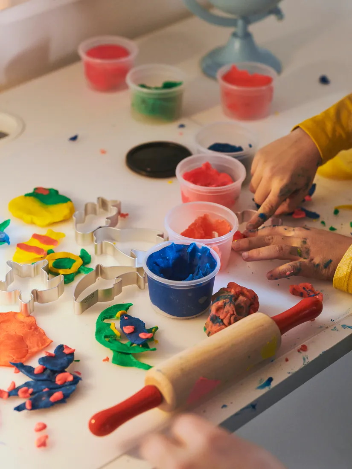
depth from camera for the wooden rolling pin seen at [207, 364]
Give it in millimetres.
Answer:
758
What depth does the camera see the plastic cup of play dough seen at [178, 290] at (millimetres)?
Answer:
835
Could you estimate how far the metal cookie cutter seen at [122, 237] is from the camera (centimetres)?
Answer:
95.0
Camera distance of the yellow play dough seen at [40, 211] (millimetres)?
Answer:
973
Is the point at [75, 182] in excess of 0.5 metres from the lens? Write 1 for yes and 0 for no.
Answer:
1
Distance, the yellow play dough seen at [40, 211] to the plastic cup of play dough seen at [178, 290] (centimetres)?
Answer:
21.6
